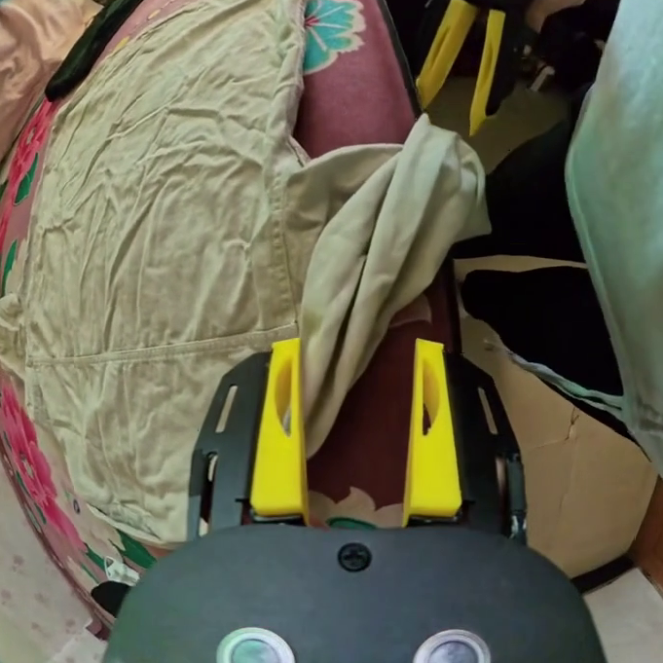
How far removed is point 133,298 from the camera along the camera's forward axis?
246 millimetres

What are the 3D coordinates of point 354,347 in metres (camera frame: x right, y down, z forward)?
(0.015, 0.010, 0.181)

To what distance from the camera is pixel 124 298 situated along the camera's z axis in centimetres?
24.9

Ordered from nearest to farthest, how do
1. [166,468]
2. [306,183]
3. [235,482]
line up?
[235,482]
[306,183]
[166,468]

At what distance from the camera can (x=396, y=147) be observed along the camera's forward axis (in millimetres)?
187

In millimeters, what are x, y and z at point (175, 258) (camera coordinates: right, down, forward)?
(-148, -70, 234)

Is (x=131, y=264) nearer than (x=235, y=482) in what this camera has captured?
No

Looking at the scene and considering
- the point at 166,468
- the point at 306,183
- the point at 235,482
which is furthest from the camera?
the point at 166,468

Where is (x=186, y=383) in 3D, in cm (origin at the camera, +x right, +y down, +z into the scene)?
(-14.0, 4.7, 24.1)

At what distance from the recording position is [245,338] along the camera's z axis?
22.6 centimetres

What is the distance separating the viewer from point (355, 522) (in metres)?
0.22

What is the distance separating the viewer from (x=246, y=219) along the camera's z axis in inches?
8.66

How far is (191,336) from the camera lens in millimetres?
236

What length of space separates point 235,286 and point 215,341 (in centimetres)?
5.1

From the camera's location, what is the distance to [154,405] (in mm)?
251

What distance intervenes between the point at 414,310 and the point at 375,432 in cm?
10.4

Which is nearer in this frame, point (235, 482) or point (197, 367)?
point (235, 482)

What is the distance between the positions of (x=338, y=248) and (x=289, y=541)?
0.17 metres

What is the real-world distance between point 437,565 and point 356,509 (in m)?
0.22

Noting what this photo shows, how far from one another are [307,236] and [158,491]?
32.1cm

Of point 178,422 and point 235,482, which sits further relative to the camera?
point 178,422

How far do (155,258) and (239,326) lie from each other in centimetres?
11.9

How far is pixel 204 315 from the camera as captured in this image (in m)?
0.23
